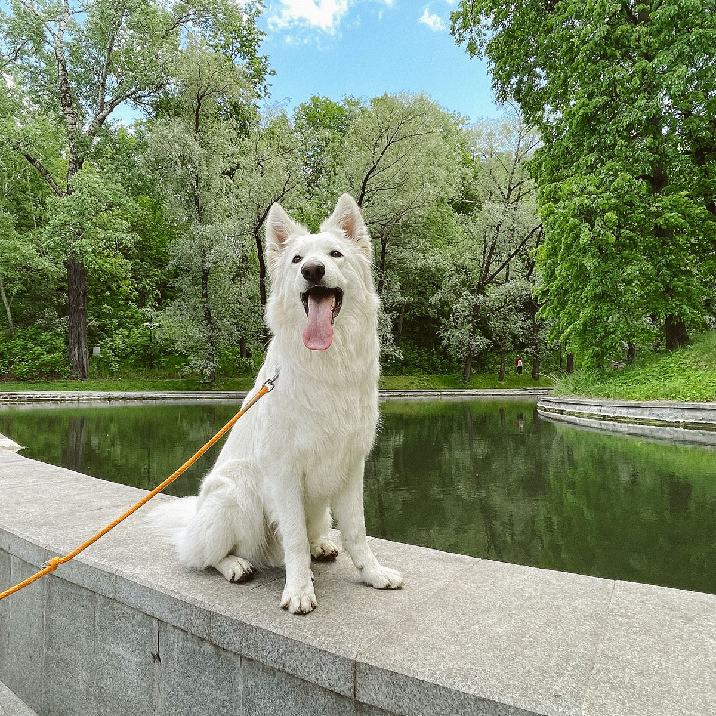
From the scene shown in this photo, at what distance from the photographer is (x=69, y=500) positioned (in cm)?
331

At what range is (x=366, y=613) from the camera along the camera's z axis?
1844 mm

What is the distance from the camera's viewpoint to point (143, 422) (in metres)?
11.9

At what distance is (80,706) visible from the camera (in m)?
2.26

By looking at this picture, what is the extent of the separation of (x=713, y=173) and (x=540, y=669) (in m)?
15.7

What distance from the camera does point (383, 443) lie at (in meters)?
9.34

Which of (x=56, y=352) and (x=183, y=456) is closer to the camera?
(x=183, y=456)

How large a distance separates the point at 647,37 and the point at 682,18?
2.52 feet

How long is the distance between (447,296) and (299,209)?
362 inches

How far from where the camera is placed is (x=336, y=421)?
2.07 metres

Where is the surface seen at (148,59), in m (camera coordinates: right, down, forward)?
(-8.99, -12.80, 21.17)

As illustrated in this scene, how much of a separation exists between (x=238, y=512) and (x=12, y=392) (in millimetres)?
21205

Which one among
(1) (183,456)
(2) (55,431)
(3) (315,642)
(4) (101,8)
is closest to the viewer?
(3) (315,642)

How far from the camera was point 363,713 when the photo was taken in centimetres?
147

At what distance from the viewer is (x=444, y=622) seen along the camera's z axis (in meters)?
1.74

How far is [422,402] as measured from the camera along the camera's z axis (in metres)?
18.4

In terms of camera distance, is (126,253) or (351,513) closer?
(351,513)

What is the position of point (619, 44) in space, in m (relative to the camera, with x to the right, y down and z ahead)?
(6.90, -8.26, 13.02)

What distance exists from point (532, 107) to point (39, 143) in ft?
64.1

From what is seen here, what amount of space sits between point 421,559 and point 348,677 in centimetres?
106

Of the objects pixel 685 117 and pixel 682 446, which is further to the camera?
pixel 685 117

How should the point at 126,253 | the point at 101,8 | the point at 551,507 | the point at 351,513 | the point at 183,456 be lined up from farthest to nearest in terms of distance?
the point at 126,253 → the point at 101,8 → the point at 183,456 → the point at 551,507 → the point at 351,513

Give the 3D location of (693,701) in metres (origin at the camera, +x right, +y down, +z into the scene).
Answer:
(0.85, 0.87, 1.25)
